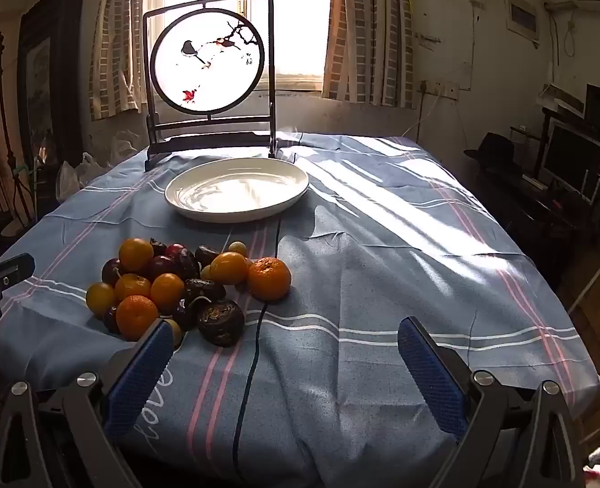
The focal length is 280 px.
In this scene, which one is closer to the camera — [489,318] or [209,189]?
[489,318]

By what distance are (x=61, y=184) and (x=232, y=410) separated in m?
1.49

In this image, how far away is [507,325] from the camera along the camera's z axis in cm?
23.8

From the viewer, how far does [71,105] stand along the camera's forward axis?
1.12 metres

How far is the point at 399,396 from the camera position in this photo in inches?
7.18

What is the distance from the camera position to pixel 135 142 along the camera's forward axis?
1.33 metres

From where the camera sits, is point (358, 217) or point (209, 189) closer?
point (358, 217)

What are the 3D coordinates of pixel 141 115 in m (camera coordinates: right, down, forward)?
(-0.896, -0.736, 1.283)

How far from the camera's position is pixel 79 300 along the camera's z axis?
10.19 inches

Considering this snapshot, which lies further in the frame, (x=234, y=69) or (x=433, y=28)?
(x=433, y=28)

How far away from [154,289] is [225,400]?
0.14 metres

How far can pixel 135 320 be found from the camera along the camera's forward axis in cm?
21.8

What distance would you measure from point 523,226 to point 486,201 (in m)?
0.33

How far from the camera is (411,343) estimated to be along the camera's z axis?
0.10m

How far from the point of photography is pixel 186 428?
157 mm

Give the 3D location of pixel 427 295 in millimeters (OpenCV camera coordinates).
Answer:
(143, 57, 286)

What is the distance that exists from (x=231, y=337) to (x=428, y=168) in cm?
62.0

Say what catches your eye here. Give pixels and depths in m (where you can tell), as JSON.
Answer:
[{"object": "thin dark cable", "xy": [253, 364]}, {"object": "monitor", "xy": [575, 159]}, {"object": "dark fruit", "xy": [221, 322], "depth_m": 0.230}]
